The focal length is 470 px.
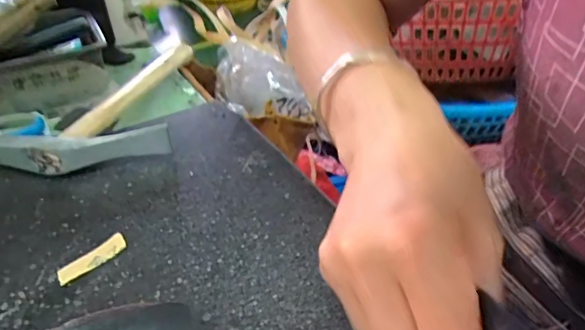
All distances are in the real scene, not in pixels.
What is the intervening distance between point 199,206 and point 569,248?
0.212 m

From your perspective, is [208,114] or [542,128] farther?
[208,114]

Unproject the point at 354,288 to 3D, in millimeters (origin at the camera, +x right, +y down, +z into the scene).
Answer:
(22, 44, 169)

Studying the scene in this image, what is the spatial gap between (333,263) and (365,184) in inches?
1.37

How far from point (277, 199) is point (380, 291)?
0.151 meters

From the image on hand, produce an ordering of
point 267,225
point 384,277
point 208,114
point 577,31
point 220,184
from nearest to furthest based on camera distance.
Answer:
point 384,277
point 577,31
point 267,225
point 220,184
point 208,114

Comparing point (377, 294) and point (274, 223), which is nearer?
point (377, 294)

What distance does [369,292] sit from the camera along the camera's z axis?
16.5cm

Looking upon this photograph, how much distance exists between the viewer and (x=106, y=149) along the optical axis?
0.326 meters

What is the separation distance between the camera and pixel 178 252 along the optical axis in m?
0.270

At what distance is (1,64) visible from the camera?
0.408 meters

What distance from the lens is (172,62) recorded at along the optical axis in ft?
1.616

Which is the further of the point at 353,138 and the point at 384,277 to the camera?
the point at 353,138

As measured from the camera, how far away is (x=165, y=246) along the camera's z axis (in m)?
0.273

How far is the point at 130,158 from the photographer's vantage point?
0.335 metres

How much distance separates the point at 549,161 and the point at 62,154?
0.299 metres

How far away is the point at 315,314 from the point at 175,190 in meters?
0.132

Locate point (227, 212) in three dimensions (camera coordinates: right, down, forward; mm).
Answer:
(-41, 30, 295)

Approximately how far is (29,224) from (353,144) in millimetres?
209

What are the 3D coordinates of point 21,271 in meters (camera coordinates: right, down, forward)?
(-0.151, 0.059, 0.263)

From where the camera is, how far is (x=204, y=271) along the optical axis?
25.9 centimetres

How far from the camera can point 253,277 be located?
0.255m

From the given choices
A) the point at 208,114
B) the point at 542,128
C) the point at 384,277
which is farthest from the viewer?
the point at 208,114
